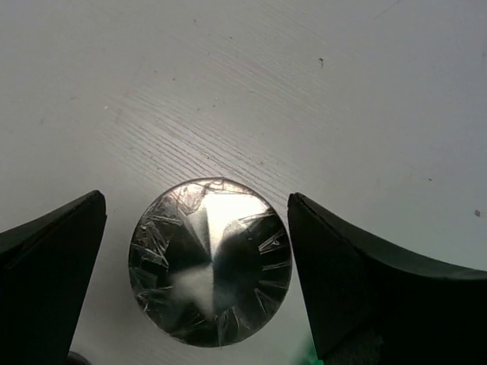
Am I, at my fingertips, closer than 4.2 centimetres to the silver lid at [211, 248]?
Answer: Yes
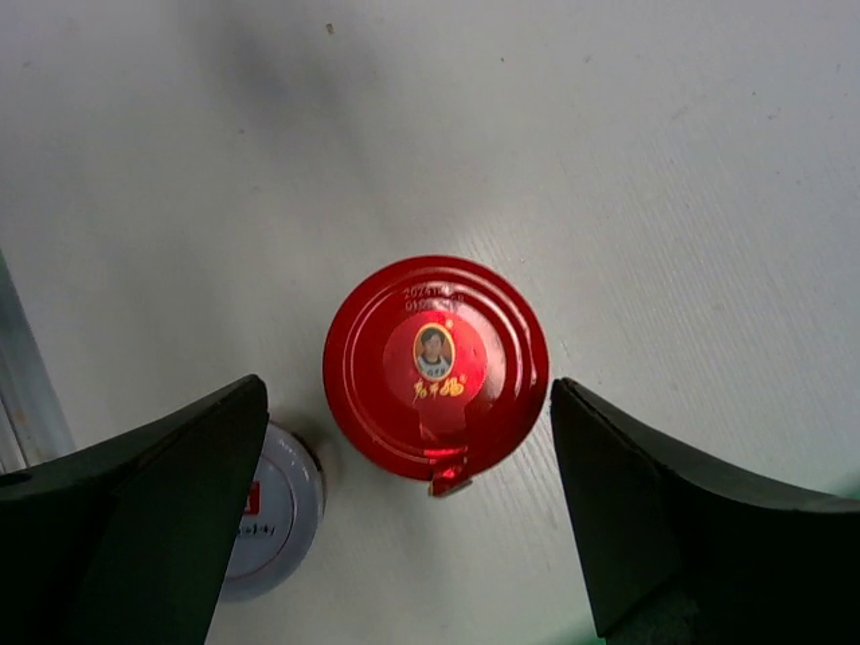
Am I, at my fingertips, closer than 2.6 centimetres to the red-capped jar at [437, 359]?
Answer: Yes
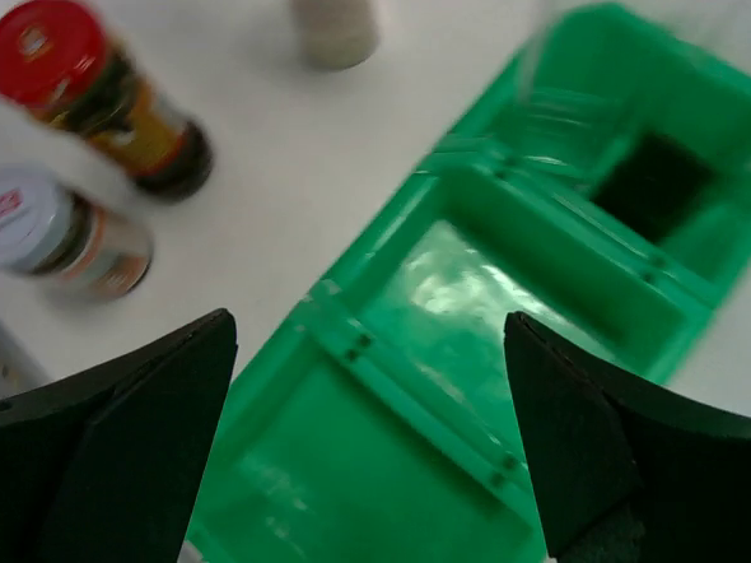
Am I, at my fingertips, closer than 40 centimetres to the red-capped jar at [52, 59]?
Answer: Yes
